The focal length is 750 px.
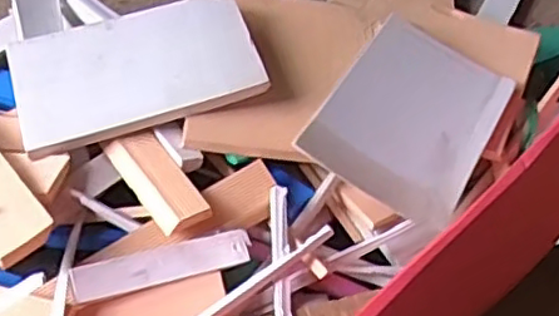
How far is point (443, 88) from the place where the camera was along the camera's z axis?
2.489 ft

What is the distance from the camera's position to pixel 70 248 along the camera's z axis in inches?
24.85

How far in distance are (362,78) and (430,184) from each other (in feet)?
0.415

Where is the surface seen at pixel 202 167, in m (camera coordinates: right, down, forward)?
(-0.072, 0.009, 0.698)

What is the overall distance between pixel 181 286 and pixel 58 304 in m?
0.098

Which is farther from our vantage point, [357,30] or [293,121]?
[357,30]

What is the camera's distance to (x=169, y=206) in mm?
639

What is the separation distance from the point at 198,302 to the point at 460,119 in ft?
1.033

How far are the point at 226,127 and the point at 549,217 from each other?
1.054ft

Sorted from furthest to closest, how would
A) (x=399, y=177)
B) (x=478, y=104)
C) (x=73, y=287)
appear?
(x=478, y=104), (x=399, y=177), (x=73, y=287)

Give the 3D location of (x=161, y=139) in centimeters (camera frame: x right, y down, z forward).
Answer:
(-10.8, -1.7, 68.3)

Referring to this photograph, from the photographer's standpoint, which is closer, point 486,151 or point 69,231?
point 69,231

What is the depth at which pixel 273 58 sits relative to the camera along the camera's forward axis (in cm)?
73.3

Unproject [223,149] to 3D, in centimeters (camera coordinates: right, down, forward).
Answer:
(-5.0, -0.7, 67.5)

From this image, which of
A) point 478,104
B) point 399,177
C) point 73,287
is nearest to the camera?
point 73,287

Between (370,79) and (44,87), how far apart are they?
1.020 ft

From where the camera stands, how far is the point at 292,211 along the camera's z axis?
68.3 centimetres

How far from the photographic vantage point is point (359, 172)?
0.659 m

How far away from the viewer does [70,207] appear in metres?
0.661

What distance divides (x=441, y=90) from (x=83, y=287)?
396 millimetres

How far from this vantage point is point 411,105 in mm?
731

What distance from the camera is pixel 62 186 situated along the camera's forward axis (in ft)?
2.149
